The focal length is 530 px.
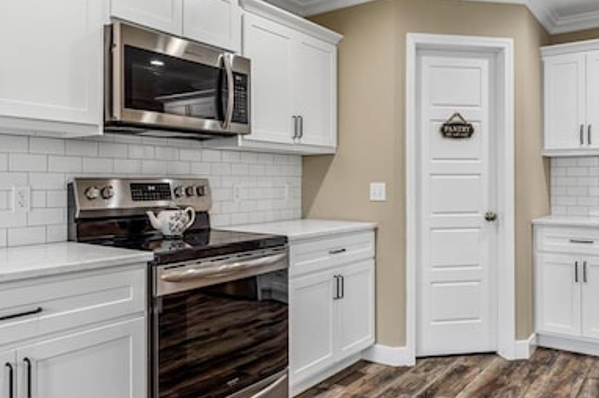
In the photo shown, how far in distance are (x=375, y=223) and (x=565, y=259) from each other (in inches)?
55.2

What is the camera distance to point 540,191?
402cm

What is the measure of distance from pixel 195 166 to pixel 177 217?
1.92ft

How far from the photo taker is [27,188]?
2415 mm

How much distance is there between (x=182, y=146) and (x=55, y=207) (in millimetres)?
802

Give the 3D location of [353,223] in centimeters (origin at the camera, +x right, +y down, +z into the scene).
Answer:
(38, 17, 364)

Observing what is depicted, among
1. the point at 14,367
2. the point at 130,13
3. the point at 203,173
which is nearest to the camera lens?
the point at 14,367

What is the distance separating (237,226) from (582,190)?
9.09 feet

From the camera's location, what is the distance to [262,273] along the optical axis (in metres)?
2.56

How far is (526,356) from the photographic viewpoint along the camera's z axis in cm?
362

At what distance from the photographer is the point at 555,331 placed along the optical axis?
375 centimetres

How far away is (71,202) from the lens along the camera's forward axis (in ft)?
8.35

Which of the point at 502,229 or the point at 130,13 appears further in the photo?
the point at 502,229

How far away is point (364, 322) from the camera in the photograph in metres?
3.50

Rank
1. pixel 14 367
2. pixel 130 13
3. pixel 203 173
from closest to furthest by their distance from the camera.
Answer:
pixel 14 367 → pixel 130 13 → pixel 203 173

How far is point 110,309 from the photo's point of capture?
201 centimetres

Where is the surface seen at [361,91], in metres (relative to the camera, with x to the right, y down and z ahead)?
(0.44, -0.75, 3.68)

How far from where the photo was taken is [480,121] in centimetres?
368

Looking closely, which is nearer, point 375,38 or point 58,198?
point 58,198

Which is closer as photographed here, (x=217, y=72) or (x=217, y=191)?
(x=217, y=72)

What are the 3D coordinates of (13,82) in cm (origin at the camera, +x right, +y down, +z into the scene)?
(-106, -43, 205)

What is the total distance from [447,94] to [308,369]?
206 cm

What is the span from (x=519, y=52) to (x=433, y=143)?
0.89 metres
